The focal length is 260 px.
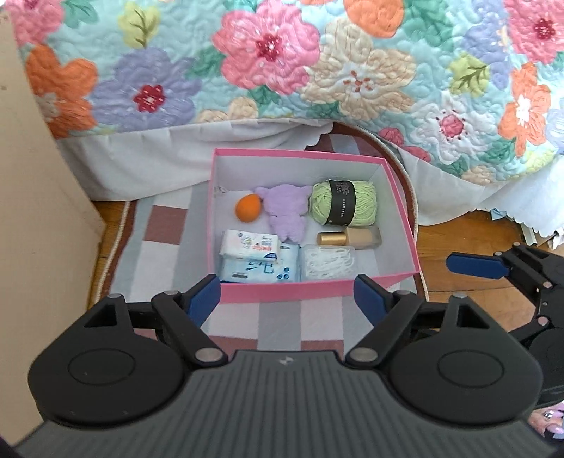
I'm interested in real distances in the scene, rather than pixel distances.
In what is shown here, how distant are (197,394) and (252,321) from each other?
1.098 feet

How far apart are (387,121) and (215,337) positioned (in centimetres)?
41.0

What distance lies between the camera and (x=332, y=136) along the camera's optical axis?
50.1 cm

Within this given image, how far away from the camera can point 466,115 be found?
0.953ft

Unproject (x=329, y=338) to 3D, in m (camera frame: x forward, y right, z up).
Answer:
(0.365, 0.069, -0.184)

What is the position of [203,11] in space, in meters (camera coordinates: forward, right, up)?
(0.262, -0.108, 0.278)

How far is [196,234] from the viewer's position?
1.356ft

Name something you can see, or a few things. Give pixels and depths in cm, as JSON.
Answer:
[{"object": "pink box", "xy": [317, 287], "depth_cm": 31.7}]

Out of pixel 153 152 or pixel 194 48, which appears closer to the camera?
pixel 194 48

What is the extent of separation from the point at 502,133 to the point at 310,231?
361 millimetres

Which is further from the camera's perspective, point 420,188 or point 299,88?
point 420,188

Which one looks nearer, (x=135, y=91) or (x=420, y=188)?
(x=135, y=91)

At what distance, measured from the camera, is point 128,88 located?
280mm

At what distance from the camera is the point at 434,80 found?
0.889 feet

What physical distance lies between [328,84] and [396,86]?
0.10 m

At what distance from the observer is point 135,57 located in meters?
0.25

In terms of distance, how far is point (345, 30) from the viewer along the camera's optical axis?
0.802 feet

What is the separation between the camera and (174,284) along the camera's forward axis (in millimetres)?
364
